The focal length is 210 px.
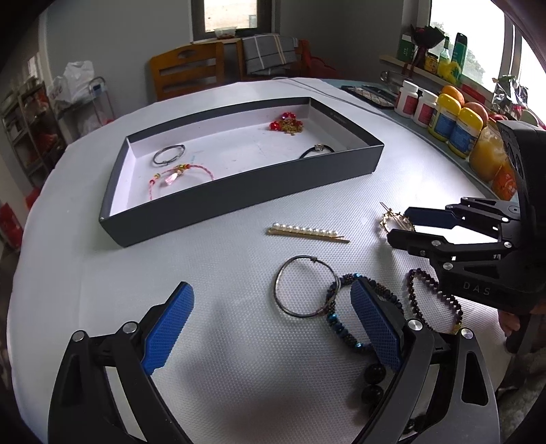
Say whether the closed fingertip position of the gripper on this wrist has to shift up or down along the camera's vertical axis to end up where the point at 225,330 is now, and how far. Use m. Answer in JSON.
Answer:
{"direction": "down", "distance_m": 0.036}

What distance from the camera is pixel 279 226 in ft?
0.58

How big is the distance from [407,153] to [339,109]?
17.6cm

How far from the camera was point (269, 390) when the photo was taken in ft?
0.33

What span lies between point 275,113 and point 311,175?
170 mm

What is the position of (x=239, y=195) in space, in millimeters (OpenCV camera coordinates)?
(-29, -26, 180)

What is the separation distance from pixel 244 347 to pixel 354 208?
15.9 cm

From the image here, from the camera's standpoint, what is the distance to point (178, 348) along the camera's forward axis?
0.379 feet

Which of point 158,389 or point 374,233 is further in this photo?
point 374,233

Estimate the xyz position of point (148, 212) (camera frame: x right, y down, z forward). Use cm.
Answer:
(-10.0, -1.0, 14.9)

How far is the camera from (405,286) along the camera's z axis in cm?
14.4

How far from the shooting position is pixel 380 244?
171 millimetres

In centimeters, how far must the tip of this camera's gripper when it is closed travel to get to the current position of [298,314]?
3.2

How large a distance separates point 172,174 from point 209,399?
222mm

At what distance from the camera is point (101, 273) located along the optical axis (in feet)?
0.48

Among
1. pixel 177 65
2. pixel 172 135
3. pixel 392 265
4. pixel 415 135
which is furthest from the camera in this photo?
pixel 177 65

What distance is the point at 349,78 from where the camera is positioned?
3.136 ft

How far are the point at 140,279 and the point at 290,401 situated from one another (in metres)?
0.15

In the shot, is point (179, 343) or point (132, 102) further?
point (132, 102)

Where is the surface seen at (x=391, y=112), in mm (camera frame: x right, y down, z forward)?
(298, -283, 408)

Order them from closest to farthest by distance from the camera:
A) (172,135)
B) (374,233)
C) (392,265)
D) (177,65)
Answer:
1. (392,265)
2. (374,233)
3. (172,135)
4. (177,65)

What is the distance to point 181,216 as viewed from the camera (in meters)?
0.17

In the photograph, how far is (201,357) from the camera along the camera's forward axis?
0.11 m

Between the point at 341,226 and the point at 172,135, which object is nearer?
the point at 341,226

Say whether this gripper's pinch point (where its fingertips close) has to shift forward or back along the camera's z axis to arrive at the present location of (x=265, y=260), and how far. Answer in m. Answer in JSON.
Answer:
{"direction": "forward", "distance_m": 0.031}

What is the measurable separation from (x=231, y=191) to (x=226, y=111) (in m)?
0.17

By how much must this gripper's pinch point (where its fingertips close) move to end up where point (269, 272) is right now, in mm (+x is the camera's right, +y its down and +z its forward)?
(-2, 0, 24)
